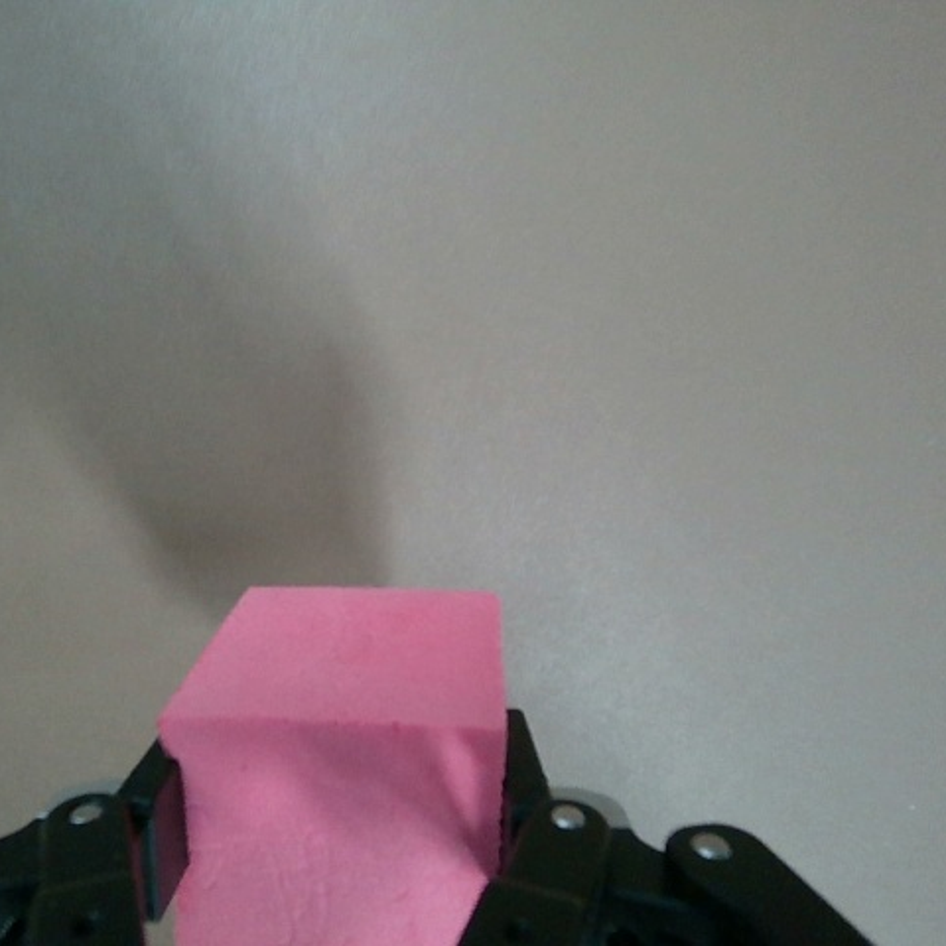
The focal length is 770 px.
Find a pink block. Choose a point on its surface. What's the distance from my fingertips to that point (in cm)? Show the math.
Where the fingertips would meet: at (350, 770), depth ≈ 16.4 cm
Pink block: at (334, 730), depth ≈ 12.4 cm
Forward = object depth − fingertip depth = 12.4 − 16.4 = -4.0 cm
Right of the fingertips ≈ 0.0 cm
Down from the fingertips ≈ -2.2 cm
Total distance = √(forward² + right² + down²) = √((-4.0)² + 0.0² + (-2.2)²) = 4.6 cm
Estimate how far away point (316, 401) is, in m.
0.249
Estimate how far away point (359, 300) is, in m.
0.244
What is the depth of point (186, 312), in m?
0.242
